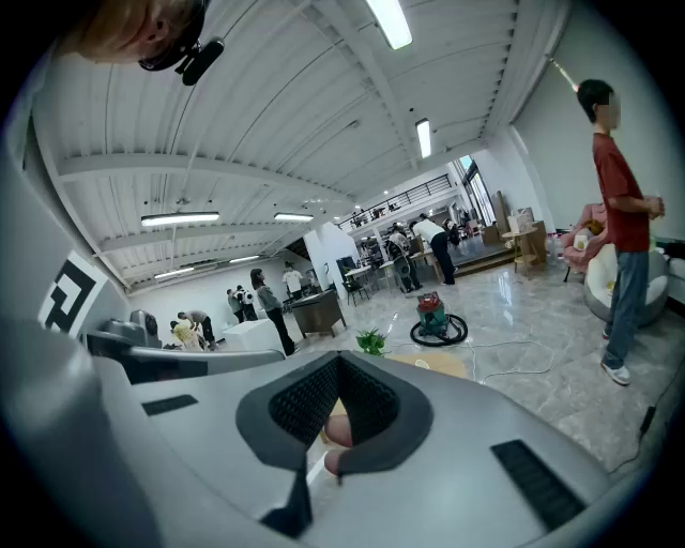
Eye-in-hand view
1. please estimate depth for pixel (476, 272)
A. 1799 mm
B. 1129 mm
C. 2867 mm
C. 2867 mm
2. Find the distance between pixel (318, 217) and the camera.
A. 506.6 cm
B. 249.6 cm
A. 506.6 cm
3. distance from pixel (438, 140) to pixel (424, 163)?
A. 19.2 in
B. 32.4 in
B. 32.4 in
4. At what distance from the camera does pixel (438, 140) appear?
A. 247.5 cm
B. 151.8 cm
A. 247.5 cm
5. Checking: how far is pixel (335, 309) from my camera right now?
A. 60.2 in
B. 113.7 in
B. 113.7 in
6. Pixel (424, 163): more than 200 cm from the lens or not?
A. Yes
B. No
A. Yes
